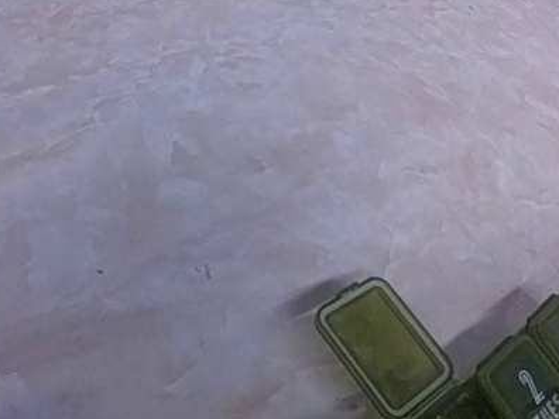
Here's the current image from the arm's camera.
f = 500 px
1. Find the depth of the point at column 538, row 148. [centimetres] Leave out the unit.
25
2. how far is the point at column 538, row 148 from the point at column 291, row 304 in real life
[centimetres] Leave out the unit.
18
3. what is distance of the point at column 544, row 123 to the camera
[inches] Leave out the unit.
11
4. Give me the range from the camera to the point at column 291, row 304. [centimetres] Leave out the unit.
17
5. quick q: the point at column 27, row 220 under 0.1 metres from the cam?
nope
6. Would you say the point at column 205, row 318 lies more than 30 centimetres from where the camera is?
nope
